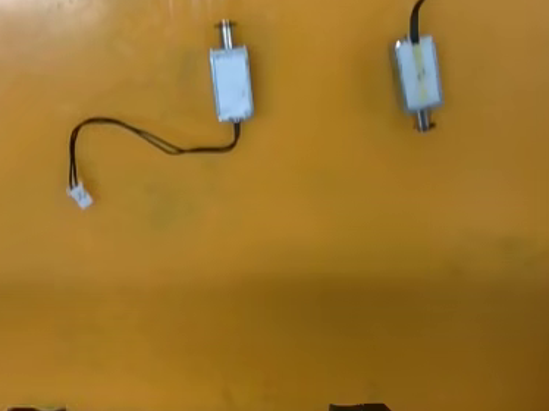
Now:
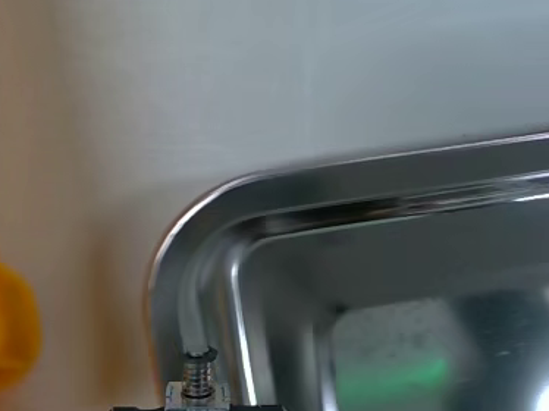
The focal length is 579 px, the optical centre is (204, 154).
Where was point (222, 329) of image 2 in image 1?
out of view
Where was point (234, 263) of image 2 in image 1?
out of view
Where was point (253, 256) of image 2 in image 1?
out of view
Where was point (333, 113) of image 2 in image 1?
out of view
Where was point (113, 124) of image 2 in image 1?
out of view
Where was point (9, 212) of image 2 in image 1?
out of view
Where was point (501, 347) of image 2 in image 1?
out of view
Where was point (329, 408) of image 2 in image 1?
out of view
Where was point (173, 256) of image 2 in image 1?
out of view
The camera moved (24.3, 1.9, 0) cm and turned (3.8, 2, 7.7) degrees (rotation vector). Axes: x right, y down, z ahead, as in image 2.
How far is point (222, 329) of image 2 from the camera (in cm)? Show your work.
In image 1: out of view, so can't triangulate
Depth by eye ≈ 19.4 cm
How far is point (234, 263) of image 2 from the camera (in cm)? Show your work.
In image 1: out of view, so can't triangulate
Depth by eye ≈ 19.2 cm
